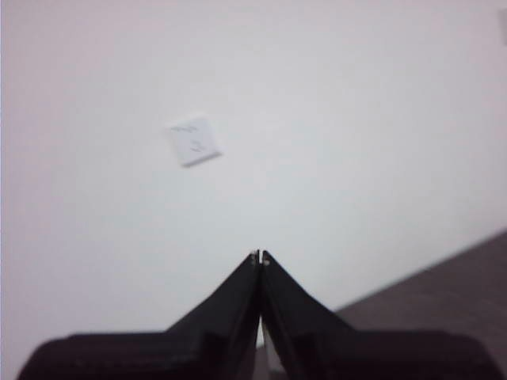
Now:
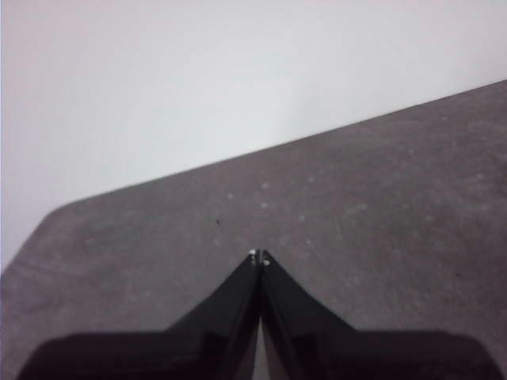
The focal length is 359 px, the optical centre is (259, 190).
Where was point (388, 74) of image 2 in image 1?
[388, 253]
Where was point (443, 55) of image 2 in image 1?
[431, 231]
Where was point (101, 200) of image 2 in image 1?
out of view
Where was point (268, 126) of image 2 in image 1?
hidden
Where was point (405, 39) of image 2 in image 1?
[397, 225]
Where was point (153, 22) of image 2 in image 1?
[189, 252]
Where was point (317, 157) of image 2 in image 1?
hidden
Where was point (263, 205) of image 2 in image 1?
out of view
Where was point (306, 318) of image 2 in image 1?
on the gripper
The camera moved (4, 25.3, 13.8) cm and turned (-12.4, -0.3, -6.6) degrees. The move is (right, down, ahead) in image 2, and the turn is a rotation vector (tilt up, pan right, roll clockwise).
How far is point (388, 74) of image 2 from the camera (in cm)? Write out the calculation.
Same point in image 1: (388, 253)
Lens distortion: small
Without the rotation = (388, 253) rotated by (12.4, 0.3, 6.6) degrees = (384, 189)
Disparity in y = 189 − 74 = 115 px
Pixels from centre = 189 − 190 = -1 px
Depth = (focal length × move down − pixels from centre × move ahead) / disparity = (359 × 25.3 − (-1) × 13.8) / 115 = (9082.7 − (-13.8)) / 115 = 9096.5 / 115 = 79.1 cm
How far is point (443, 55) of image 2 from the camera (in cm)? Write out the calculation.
Same point in image 1: (431, 231)
Lens distortion: small
Without the rotation = (431, 231) rotated by (12.4, 0.3, 6.6) degrees = (431, 173)
Disparity in y = 173 − 55 = 118 px
Pixels from centre = 173 − 190 = -17 px
Depth = (focal length × move down − pixels from centre × move ahead) / disparity = (359 × 25.3 − (-17) × 13.8) / 118 = (9082.7 − (-234.6)) / 118 = 9317.3 / 118 = 79.0 cm
